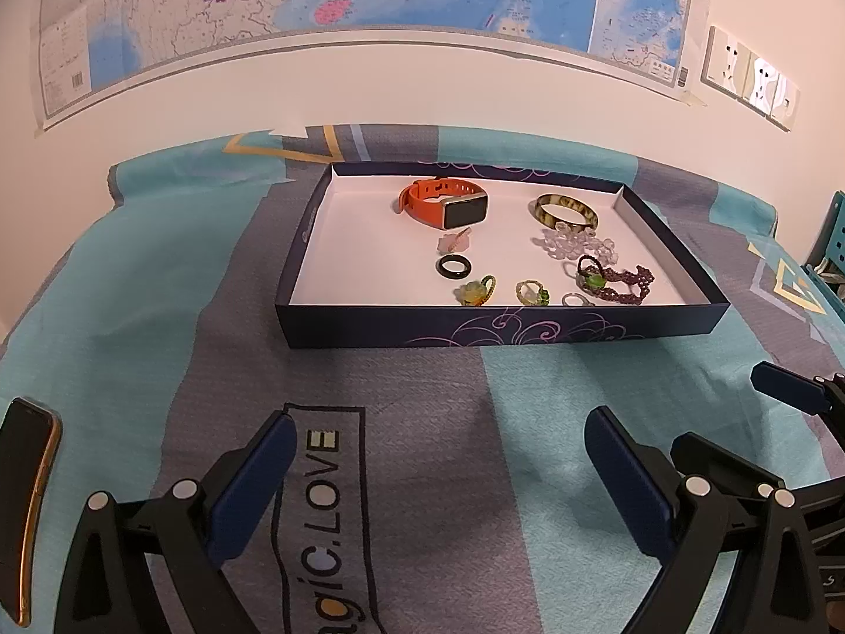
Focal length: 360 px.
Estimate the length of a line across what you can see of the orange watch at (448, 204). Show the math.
Physical size ≈ 7.1 cm
Endpoints: (398, 204), (487, 204)
Size in pixels = 487 - 398 = 89 px
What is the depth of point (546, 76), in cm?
32.2
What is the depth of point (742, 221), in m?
0.42
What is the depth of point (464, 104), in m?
0.34
